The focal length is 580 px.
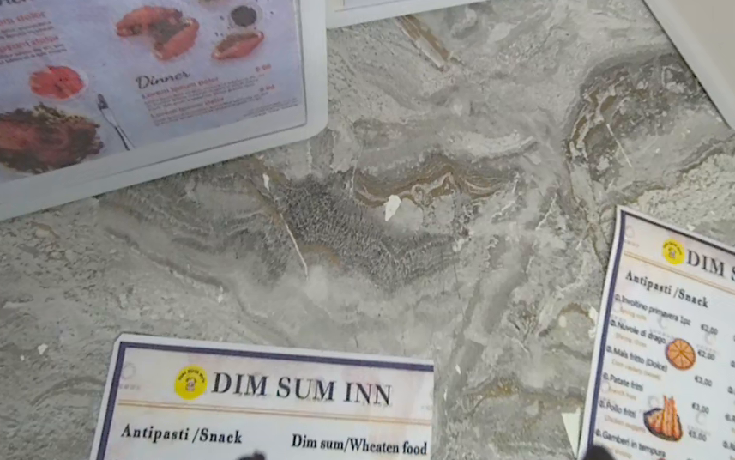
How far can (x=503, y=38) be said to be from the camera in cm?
31.1

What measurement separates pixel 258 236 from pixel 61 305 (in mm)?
83

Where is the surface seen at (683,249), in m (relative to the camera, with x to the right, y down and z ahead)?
(0.171, 0.009, 0.299)

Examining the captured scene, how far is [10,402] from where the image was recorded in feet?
0.837

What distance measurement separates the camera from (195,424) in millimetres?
261

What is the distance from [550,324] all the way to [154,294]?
0.603 feet

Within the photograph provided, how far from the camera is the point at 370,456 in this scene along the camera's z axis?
0.266 m

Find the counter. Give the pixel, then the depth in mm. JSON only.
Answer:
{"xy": [416, 155], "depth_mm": 292}

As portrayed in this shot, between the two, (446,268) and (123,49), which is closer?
(123,49)

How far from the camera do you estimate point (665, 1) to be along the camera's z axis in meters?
0.313

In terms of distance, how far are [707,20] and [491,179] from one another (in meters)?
0.155

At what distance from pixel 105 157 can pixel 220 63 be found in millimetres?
65

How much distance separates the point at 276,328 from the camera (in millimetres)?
271

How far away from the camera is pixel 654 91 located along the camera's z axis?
317mm

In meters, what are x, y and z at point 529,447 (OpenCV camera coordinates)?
(0.076, 0.092, 0.274)

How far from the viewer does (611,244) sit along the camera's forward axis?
0.295 metres

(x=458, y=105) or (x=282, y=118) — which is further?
(x=458, y=105)
